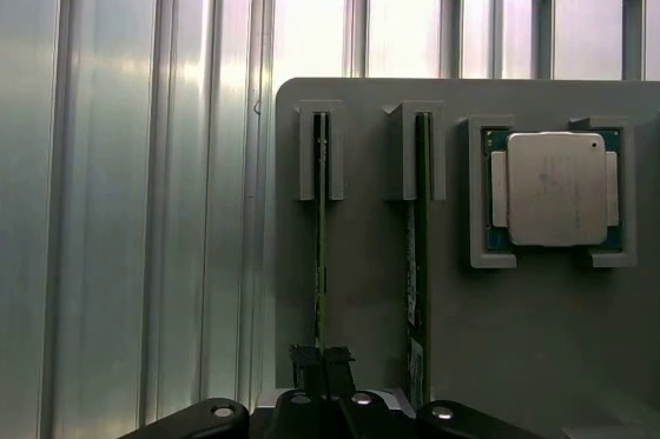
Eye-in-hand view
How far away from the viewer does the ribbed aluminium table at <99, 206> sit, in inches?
7.4 in
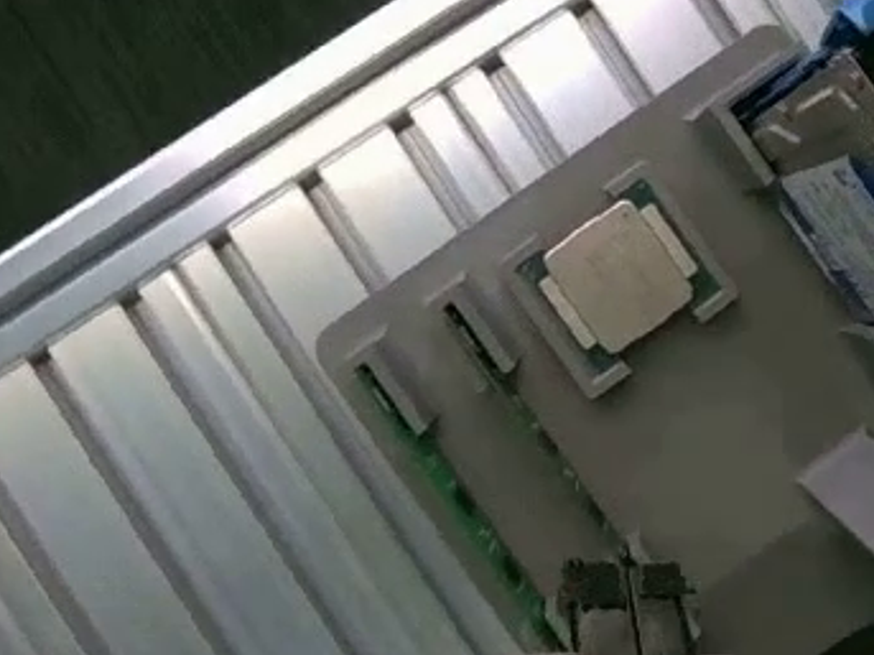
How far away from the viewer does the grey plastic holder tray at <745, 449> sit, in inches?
14.3 in
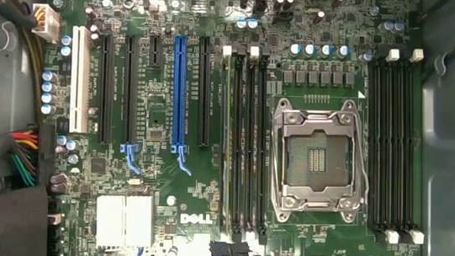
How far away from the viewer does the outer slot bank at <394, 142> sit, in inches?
11.0 in
